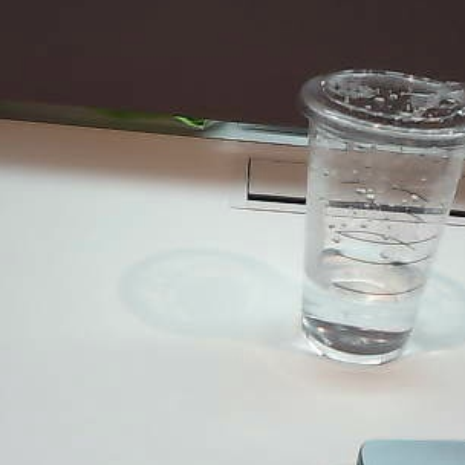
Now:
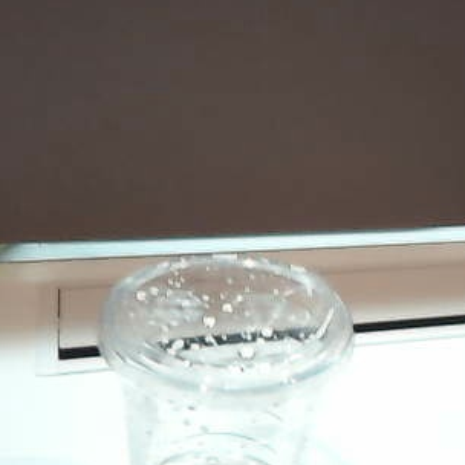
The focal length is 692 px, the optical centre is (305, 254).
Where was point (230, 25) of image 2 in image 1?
out of view
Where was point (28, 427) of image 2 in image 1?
[222, 235]
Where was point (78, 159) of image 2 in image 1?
[279, 51]
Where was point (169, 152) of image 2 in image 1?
[353, 51]
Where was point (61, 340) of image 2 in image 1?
[250, 189]
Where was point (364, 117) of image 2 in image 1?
out of view
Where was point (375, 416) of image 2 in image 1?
out of view
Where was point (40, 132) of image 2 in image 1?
[253, 24]
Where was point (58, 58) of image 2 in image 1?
out of view
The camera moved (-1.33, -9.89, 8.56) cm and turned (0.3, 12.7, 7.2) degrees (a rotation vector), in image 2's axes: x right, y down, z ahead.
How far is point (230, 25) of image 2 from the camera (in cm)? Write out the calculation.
Same point in image 1: out of view, so can't triangulate
Estimated depth ≈ 50.8 cm
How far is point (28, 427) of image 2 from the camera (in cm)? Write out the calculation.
Same point in image 1: (222, 235)
Lens distortion: small
Without the rotation = (222, 235) rotated by (-0.3, -12.7, -7.2) degrees = (58, 259)
Parallax in y = 259 − 427 = -168 px
Pixels from centre = 259 − 254 = 5 px
Depth = (focal length × move down − pixels from centre × move ahead) ÷ parallax = (692 × (-9.89) − 5 × 8.56) ÷ (-168) = (-6843.88 − 42.8) ÷ (-168) = -6886.68 ÷ (-168) = 41.0 cm
